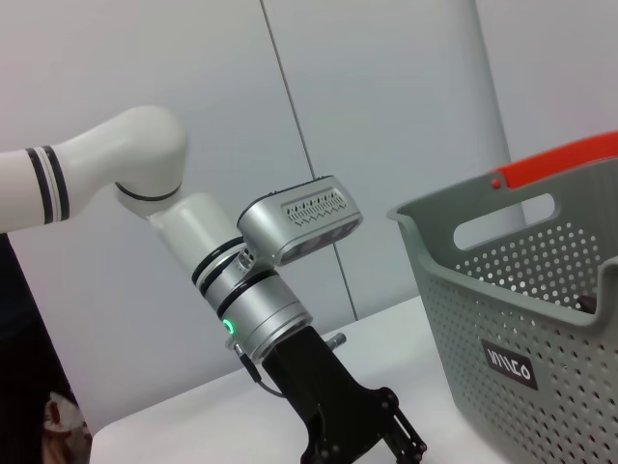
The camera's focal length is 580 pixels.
**Question:** Identify whichever of the point at x=596, y=380 and the point at x=275, y=399 lies farther from the camera.
**Answer:** the point at x=275, y=399

**Question:** Find the depth of the point at x=38, y=257. (in meters) Round it.
**Answer:** 0.74 meters

**Question:** How far off is the point at x=86, y=89 from the point at x=510, y=343 (meters)? Round it.
**Answer:** 0.59 meters

**Question:** Of the point at x=86, y=89 and the point at x=510, y=343, which one is farther from the camera?
**Answer:** the point at x=86, y=89

**Question:** What's the distance from my viewpoint to the point at x=603, y=410 (meters)? Round it.
**Answer:** 0.31 meters

**Question:** Along the viewing direction, how far away is the point at x=435, y=300 (meters)? Round it.
**Answer:** 0.47 meters

**Question:** how far away is the point at x=596, y=380 from the point at x=435, y=300
(in meters) Round it.
**Answer:** 0.17 meters

